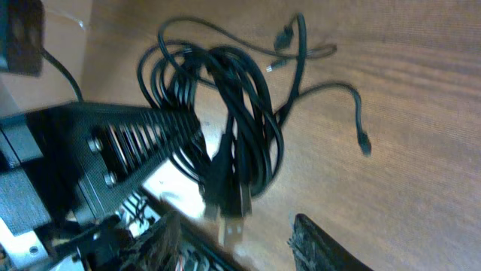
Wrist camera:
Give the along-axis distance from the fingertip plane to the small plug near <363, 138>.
7.2 inches

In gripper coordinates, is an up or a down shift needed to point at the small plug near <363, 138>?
down

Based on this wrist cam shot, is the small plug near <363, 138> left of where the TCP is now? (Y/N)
N

